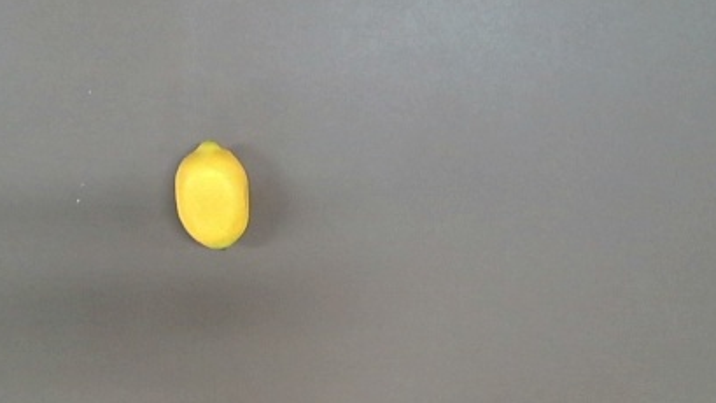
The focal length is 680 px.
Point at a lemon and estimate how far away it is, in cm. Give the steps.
Pixel: (212, 181)
Edges: (211, 141), (211, 247)
Size in the image = 247 - 141 = 106 px
Actual size: about 8.8 cm
Distance = focal length * actual size / size in the image = 680 * 8.8 / 106 = 56.5 cm
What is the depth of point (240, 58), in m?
0.586
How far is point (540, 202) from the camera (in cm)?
60.1
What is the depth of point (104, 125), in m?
0.595
